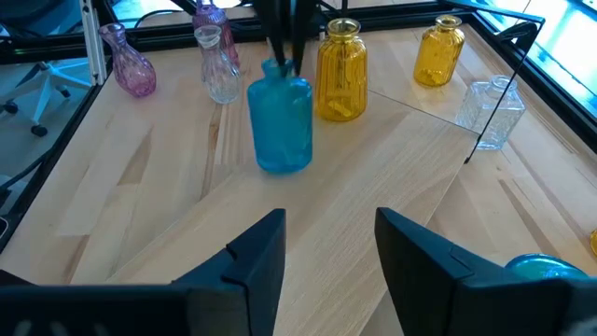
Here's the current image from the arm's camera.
Input: In this image, is the amber vase at pixel (340, 88) less than 5 inches from the tips of the fingers? True or false?
Output: False
